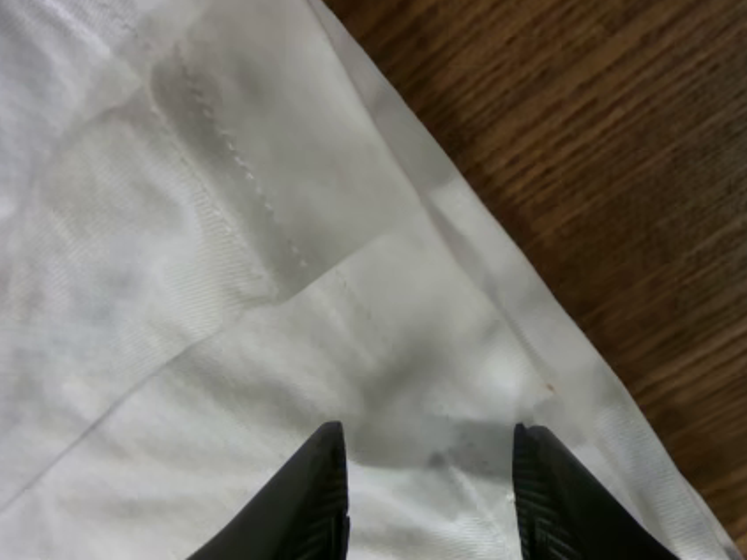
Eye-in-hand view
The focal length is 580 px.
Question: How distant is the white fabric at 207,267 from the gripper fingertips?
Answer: 5.1 cm

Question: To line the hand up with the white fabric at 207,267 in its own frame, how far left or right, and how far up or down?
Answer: left: 4.1 cm, then up: 2.6 cm

